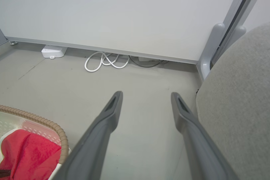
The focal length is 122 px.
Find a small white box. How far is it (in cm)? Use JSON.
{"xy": [53, 51], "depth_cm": 56.9}
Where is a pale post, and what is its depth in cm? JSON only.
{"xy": [214, 47], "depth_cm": 47.6}
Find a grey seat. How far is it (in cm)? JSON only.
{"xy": [258, 99], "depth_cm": 13.9}
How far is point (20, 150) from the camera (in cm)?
22.5
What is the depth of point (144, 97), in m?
0.475
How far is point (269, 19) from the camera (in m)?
0.392
